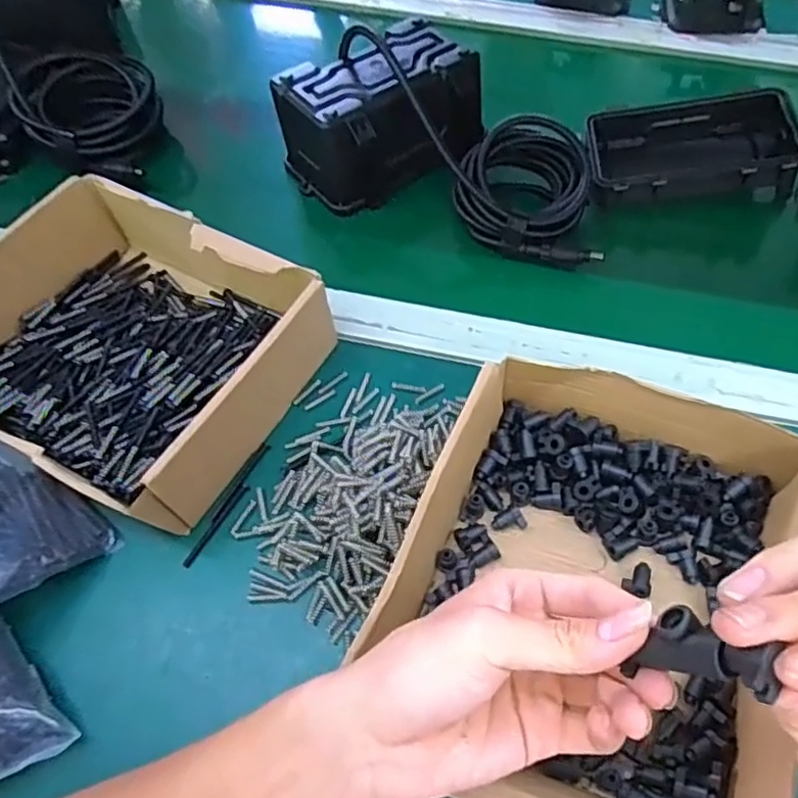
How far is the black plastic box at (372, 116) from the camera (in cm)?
54.4
